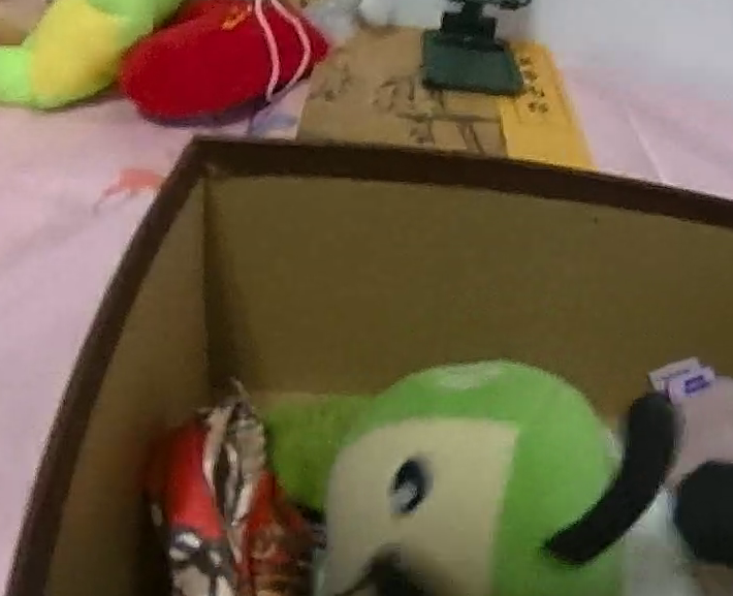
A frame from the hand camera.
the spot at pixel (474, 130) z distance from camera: 46.9 centimetres
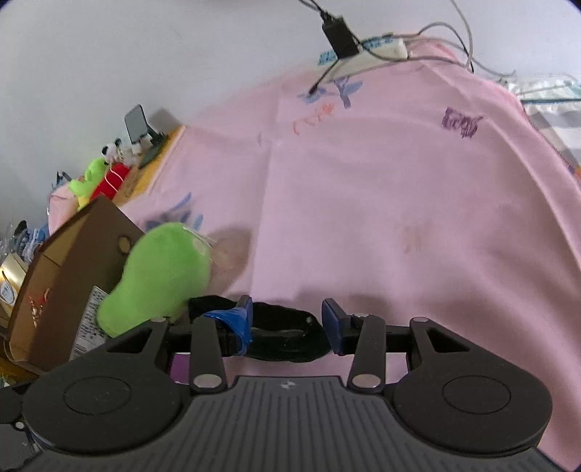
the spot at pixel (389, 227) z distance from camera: 18.9 centimetres
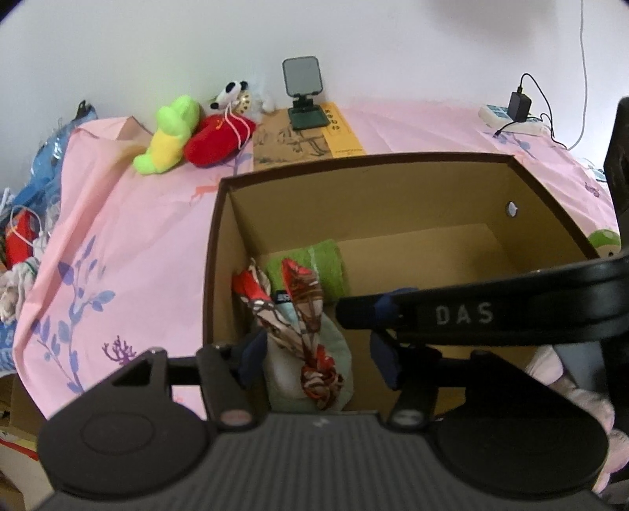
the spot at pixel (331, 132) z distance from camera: 49.2 centimetres
